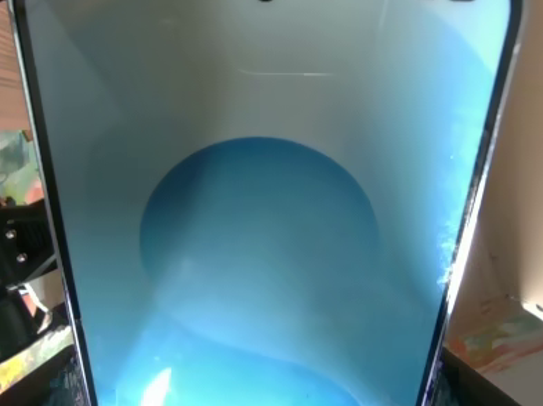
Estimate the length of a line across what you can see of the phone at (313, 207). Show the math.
Actual span ≈ 7.1 cm
Endpoints: (49, 207), (477, 207)
Span in pixels = 477 - 49 = 428 px
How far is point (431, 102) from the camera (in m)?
0.066
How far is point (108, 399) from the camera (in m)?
0.092
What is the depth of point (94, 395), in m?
0.087
